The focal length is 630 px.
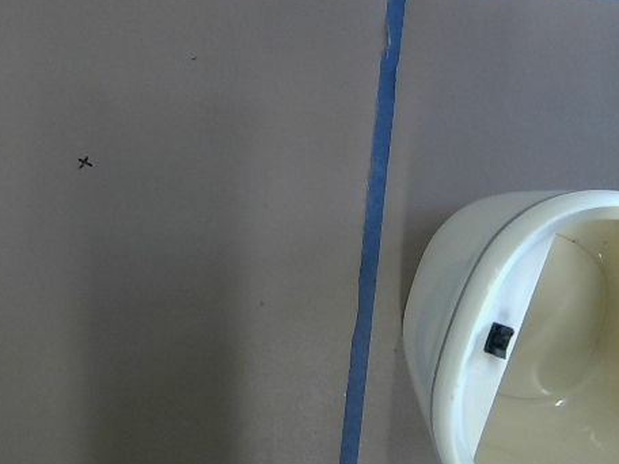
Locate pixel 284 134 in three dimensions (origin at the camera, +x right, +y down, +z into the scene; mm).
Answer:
(-14, -55, 354)

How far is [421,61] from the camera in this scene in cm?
34.9

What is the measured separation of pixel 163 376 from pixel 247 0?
22.0 centimetres

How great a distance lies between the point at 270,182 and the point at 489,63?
5.53 inches

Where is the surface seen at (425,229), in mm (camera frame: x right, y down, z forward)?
(66, -1, 359)

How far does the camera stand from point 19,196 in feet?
1.172

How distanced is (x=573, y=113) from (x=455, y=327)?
186mm

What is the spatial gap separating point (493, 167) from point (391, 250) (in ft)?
0.244

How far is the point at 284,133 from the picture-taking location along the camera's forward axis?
353mm

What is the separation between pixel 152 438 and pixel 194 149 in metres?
0.170

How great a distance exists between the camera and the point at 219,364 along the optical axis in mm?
367

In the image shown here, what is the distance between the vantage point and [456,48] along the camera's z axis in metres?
0.348

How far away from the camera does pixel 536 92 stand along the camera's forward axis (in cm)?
35.1

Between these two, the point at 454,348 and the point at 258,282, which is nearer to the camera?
the point at 454,348

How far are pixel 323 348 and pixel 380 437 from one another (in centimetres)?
6.2

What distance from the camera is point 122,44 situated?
1.144 feet

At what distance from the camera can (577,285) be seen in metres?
0.356

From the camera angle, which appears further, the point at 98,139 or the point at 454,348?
the point at 98,139

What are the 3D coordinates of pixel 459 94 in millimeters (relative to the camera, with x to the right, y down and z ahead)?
(85, -78, 351)

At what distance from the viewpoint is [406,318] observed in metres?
0.348
